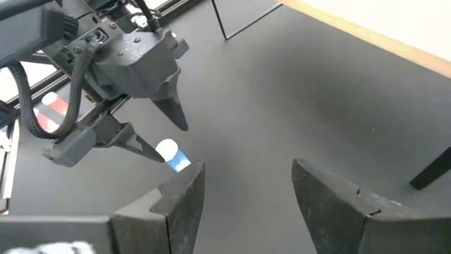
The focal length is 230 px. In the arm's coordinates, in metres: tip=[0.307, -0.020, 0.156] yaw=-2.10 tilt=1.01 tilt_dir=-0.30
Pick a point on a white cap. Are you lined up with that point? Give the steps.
White cap: at (166, 148)
Where the gripper would land if lowered straight down: (290, 233)
Offset right in the image ~ -0.130 m
Offset up in the image ~ 0.095 m
Image right, in the arm's axes = (cos(yaw), sin(yaw)) = (cos(-2.10), sin(-2.10)) = (-0.505, -0.863)
Image up, in the arm's axes = (-sin(yaw), cos(yaw)) = (0.863, -0.505)
Move = offset right * image right + offset up * image up = -0.130 * (-0.505, -0.863) + 0.095 * (0.863, -0.505) = (0.148, 0.064) m
Target = tip + move = (0.307, -0.020) + (0.148, 0.064) = (0.455, 0.044) m
Distance to move = sqrt(0.148**2 + 0.064**2) = 0.161 m
Lined up (within 0.02 m)? 0.161 >= 0.02, so no
